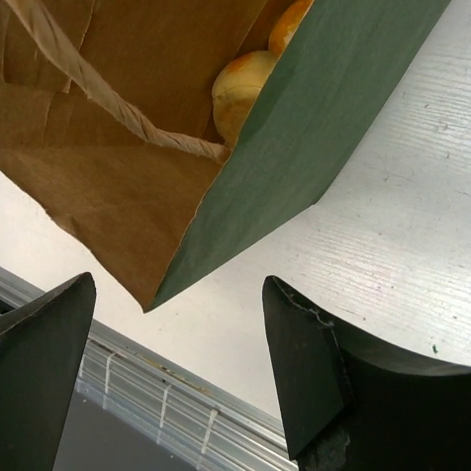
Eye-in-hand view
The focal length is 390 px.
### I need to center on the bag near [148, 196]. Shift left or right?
From what I can see, left.

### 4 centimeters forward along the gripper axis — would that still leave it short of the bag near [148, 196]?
Yes

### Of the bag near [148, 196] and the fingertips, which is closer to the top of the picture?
The bag near [148, 196] is closer to the top edge than the fingertips.

